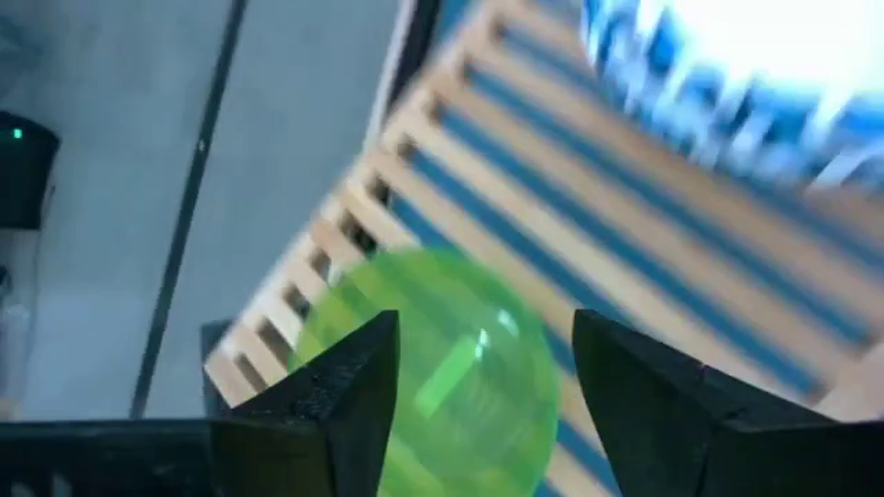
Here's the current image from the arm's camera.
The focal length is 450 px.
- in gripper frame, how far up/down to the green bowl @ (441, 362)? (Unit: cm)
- down by 6.8 cm
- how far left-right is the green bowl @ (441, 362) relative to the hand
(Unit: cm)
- left by 1.3 cm
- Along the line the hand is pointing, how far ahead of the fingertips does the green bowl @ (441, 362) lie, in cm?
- 8.9 cm
